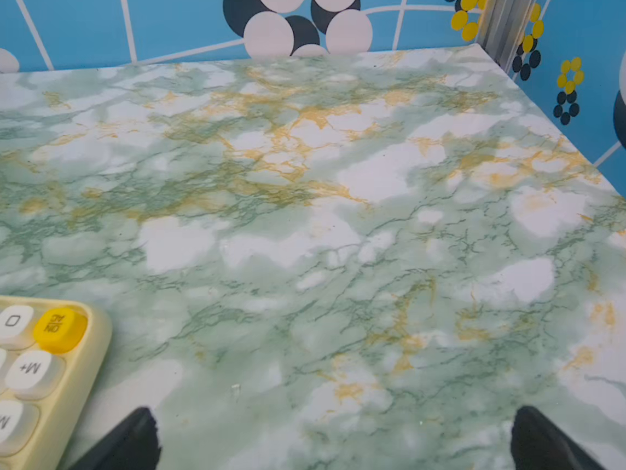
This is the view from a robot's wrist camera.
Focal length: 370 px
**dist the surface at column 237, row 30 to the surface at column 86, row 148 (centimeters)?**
20.5 cm

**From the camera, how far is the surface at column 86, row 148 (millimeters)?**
282 mm

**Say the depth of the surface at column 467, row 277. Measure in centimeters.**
21.0 cm

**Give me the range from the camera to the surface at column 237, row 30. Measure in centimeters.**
39.4 cm

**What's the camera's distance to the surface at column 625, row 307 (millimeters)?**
197 mm

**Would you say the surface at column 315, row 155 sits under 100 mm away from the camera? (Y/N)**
N

